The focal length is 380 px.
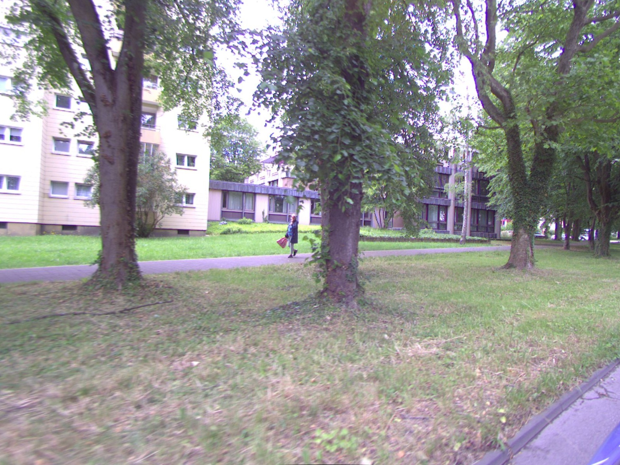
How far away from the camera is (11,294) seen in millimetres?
6801

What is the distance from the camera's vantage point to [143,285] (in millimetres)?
7428

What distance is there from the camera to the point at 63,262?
11615 mm

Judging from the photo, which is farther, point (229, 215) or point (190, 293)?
point (229, 215)

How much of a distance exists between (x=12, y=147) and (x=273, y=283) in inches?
827

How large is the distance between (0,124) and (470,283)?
2533cm

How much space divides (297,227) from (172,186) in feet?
38.6

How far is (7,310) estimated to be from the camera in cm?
588

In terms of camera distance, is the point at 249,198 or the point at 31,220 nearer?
the point at 31,220

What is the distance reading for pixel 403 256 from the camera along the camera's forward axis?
16.8 m

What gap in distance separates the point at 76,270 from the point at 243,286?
474 centimetres

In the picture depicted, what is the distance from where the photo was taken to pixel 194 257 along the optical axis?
45.8 ft

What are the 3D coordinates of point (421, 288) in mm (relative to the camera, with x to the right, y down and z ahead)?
(2509, 1214, 8540)

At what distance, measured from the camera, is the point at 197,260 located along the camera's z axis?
13.0 meters

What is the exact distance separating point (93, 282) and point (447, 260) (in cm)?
1314

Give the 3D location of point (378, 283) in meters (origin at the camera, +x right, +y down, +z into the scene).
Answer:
(1.69, 1.20, 9.45)

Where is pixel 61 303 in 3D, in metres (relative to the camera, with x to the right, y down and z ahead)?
(-4.03, 1.10, 6.45)

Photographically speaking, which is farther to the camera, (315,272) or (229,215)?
(229,215)

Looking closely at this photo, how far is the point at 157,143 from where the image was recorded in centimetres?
2584

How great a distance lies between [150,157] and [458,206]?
30220 mm

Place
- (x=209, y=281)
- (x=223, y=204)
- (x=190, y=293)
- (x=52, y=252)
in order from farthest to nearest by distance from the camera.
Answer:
(x=223, y=204)
(x=52, y=252)
(x=209, y=281)
(x=190, y=293)

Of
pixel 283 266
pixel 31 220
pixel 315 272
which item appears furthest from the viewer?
pixel 31 220

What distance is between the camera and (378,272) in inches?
468
